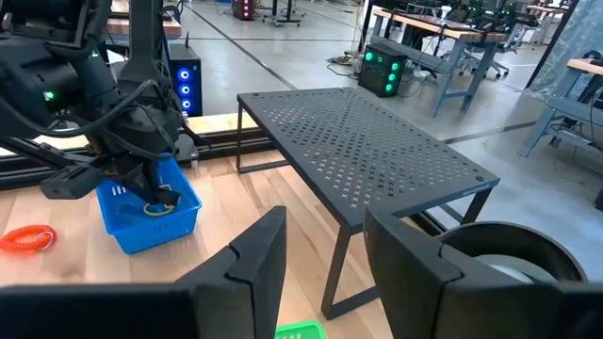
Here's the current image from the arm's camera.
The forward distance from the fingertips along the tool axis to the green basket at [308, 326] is five inches.
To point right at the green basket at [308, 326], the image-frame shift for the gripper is down.
